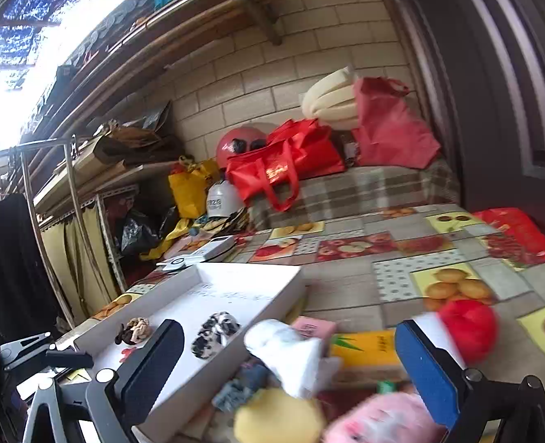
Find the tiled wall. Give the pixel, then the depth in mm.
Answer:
(275, 81), 1106 mm

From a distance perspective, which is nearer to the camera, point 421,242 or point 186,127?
point 421,242

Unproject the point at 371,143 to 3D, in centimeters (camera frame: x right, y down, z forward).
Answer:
(31.0, -25.8, 74.0)

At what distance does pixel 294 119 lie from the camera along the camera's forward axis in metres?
1.131

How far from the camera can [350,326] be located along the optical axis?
26.3 cm

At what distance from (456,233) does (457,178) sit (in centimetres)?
42.5

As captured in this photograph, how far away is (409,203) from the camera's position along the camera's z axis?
711mm

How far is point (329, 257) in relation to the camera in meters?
0.472

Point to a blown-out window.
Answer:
(14, 66)

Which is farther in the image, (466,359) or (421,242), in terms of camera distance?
(421,242)

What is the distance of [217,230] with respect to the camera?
1029mm

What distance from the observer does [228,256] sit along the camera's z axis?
651 mm

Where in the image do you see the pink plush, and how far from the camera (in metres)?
(378, 441), 0.089 metres

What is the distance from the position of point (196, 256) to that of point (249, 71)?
3.322 ft

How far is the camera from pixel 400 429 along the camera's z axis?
0.091 meters

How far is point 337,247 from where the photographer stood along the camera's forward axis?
0.515 metres

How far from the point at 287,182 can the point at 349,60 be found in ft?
2.359

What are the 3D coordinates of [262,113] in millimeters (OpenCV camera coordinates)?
(-57, -531, 1166)

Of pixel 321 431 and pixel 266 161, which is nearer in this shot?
pixel 321 431

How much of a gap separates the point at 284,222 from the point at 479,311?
2.508ft
